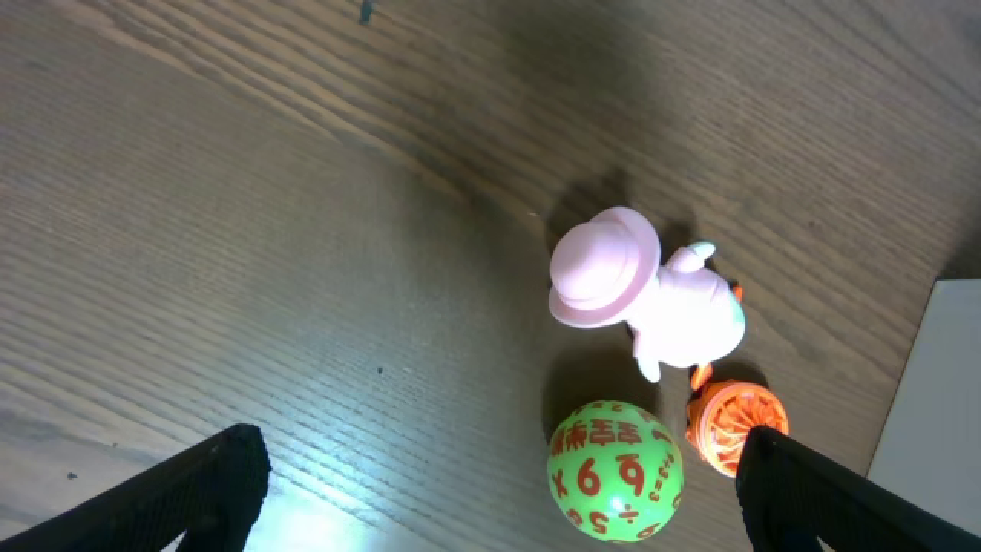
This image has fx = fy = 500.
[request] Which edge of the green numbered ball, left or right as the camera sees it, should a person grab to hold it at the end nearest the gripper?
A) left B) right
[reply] A
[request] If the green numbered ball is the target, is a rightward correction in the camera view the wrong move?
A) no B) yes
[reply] A
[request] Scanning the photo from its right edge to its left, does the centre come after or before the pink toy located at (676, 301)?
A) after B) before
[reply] A
